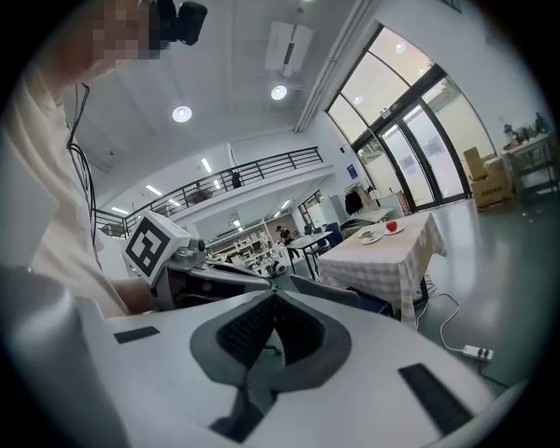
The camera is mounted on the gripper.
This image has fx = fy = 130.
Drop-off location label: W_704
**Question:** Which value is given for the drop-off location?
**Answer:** The drop-off location is W_704.

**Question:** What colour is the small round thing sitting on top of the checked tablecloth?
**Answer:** It is red.

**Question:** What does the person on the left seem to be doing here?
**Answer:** They seem to be holding or operating a gripper device with a marker cube in a large indoor workspace.

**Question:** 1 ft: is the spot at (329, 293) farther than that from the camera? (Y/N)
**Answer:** Y

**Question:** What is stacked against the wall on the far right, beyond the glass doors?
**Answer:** Cardboard boxes

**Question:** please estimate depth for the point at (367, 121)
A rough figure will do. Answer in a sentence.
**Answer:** The distance between the lens and the point at (367, 121) is 9 ft.

